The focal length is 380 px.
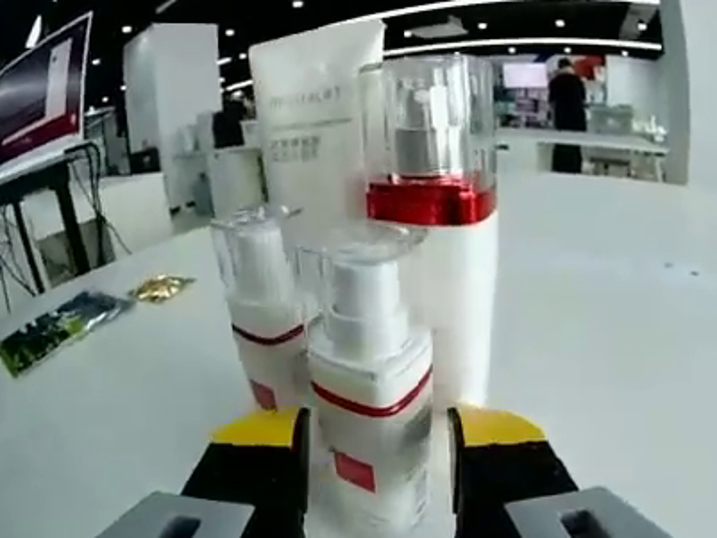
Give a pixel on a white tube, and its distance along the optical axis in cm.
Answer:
(308, 118), 12.7 cm

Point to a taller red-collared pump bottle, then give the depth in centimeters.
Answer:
(433, 252), 10.3 centimeters

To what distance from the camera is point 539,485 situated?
64 millimetres

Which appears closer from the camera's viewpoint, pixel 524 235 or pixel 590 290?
pixel 590 290

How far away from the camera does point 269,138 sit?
0.137 m

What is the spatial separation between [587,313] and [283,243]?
250 mm

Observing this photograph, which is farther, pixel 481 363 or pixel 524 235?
pixel 524 235

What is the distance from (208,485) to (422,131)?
0.354 ft

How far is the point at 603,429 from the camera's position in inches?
6.08

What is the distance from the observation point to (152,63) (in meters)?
3.463

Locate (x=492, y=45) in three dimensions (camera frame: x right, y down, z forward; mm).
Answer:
(1890, -3179, 4470)

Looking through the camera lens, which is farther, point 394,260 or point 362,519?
point 362,519

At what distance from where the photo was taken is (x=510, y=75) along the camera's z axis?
4276mm

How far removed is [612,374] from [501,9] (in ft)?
18.671

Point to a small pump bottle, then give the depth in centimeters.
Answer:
[369, 404], 9.3 centimeters

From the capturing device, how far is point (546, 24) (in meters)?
3.994

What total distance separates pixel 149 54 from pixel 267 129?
15.778ft

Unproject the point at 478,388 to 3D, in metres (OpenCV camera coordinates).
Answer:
(0.042, 0.043, 0.124)

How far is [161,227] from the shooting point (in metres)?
1.899

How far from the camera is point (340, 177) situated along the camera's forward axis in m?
0.127
